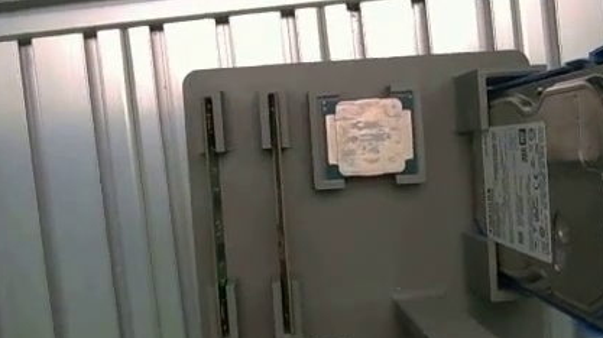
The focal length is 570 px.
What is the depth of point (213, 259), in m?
0.315
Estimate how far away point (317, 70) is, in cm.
33.6
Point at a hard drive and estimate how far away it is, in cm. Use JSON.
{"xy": [582, 217], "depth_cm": 21.8}
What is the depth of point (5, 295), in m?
0.340
